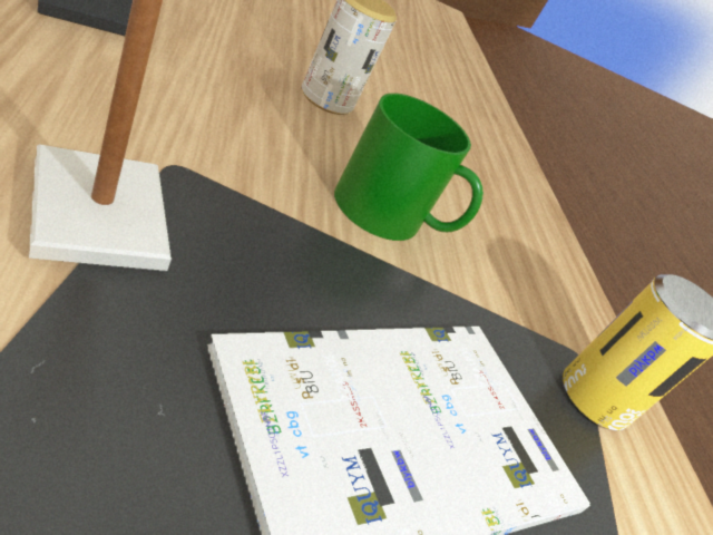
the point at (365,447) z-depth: 38.6 centimeters
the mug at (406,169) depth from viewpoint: 53.6 centimeters
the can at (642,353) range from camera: 46.8 centimeters
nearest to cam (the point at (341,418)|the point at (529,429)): The point at (341,418)
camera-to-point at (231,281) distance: 45.6 centimeters
